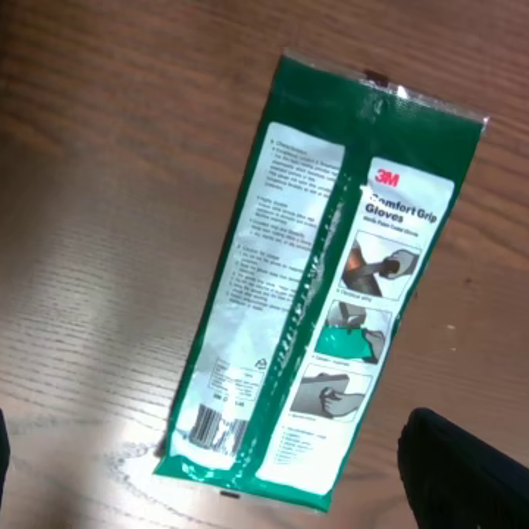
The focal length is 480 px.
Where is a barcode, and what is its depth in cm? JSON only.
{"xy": [218, 432], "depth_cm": 34.1}
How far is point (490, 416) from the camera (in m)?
0.36
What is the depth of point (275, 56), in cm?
29.5
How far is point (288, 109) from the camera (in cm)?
30.0
